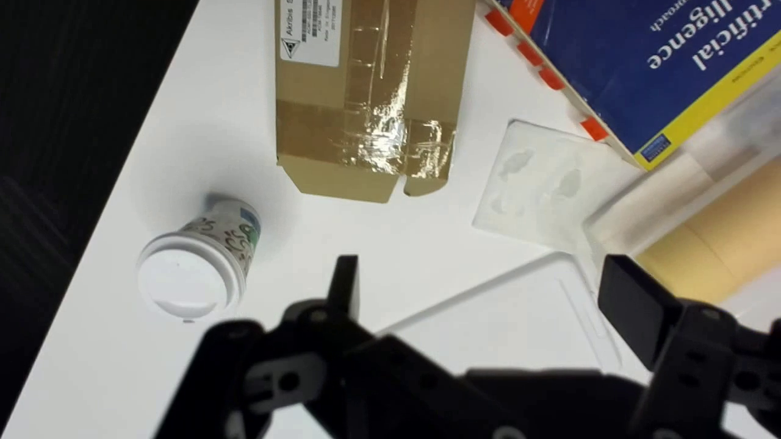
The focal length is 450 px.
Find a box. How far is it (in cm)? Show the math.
Location: (372, 91)
Endpoints: (275, 101), (460, 101)
Size in the image = 460 - 275 = 185 px
Real size ≈ 16.3 cm
Depth = focal length * real size / size in the image = 450 * 16.3 / 185 = 39.6 cm
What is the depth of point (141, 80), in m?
1.301
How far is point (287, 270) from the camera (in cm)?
53.6
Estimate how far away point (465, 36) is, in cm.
36.2
